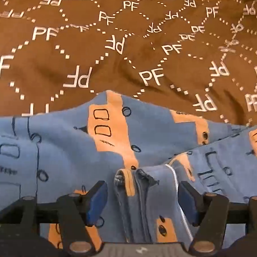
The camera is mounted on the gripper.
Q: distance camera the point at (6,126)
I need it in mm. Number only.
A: 156
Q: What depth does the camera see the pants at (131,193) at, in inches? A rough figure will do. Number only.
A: 6
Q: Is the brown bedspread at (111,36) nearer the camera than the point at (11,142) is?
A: no
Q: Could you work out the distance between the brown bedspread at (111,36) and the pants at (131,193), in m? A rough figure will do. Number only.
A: 0.21
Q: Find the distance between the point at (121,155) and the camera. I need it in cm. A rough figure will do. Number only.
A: 19
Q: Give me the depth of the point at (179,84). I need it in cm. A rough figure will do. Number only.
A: 26
